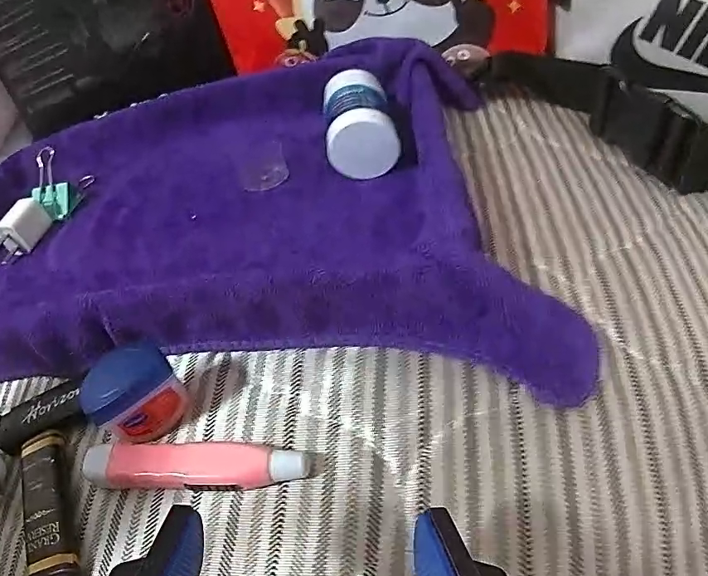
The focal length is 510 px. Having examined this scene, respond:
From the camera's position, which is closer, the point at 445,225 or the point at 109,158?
the point at 445,225

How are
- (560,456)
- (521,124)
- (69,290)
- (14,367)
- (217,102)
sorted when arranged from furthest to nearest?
(217,102) > (521,124) > (69,290) > (14,367) > (560,456)

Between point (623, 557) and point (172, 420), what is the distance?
165 millimetres

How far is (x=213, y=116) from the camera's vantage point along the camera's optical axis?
1.094ft

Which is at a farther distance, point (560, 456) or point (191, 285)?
point (191, 285)

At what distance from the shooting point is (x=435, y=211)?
192 mm

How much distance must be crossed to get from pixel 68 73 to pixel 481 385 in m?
0.401

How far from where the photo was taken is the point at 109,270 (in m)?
0.253

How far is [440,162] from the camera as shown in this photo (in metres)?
0.213

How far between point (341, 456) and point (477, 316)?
0.065 metres

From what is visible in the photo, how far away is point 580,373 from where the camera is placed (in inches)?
6.10

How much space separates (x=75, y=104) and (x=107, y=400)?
33.8 centimetres

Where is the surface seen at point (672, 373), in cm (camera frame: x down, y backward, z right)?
(2.6, -16.4, 12.1)

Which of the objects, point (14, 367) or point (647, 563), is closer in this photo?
point (647, 563)

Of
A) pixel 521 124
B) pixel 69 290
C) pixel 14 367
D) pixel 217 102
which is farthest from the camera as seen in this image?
pixel 217 102

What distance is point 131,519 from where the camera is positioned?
0.156 meters

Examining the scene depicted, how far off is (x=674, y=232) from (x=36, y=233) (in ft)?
1.224

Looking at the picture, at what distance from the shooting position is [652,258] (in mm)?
205

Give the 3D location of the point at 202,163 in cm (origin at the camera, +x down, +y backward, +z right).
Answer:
(-8.3, -31.2, -9.5)

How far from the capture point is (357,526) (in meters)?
0.145

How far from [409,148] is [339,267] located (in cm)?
13.3

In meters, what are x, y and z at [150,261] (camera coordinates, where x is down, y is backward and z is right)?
(-0.017, -0.251, -0.105)

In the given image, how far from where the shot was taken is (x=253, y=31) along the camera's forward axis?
0.325 m
